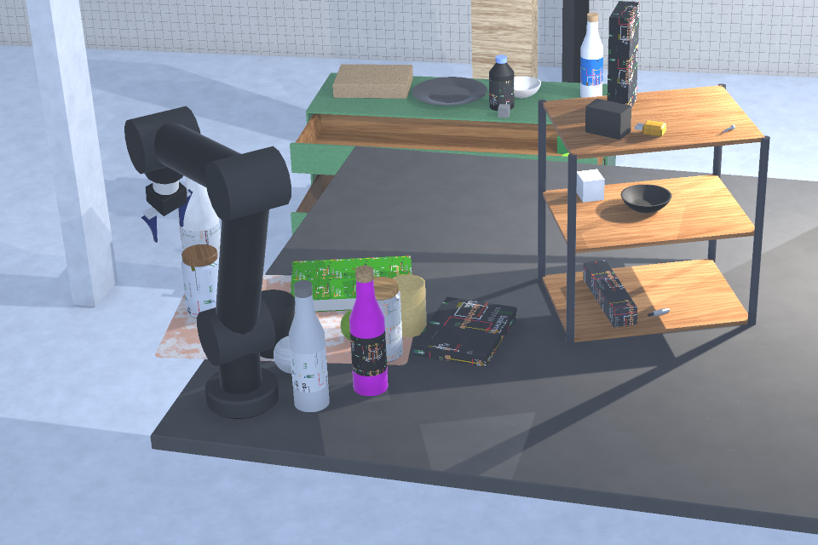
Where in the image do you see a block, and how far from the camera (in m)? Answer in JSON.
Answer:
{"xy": [607, 118], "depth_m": 2.785}

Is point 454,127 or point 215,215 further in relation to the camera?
point 454,127

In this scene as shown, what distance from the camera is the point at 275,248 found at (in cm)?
466.8

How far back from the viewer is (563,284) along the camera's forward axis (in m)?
3.09

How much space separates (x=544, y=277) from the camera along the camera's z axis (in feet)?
10.23

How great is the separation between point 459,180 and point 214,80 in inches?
98.07

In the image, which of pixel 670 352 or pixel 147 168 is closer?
pixel 147 168

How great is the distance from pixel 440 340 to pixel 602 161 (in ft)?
4.89

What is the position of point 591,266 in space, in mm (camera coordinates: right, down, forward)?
(346, -12, 3074)

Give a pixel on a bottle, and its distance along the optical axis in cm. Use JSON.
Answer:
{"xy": [308, 352], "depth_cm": 269.2}

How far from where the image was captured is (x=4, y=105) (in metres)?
5.70

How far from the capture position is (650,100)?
2935 millimetres

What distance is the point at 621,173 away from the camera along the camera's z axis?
3533 mm

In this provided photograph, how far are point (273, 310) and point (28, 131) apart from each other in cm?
280.5

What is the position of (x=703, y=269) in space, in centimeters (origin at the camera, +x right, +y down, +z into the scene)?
(56.6, -0.6, 312.2)

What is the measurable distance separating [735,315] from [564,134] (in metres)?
0.48

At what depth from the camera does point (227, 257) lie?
255.8cm

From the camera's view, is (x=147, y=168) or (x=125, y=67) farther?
(x=125, y=67)

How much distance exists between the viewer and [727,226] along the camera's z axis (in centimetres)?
288.2
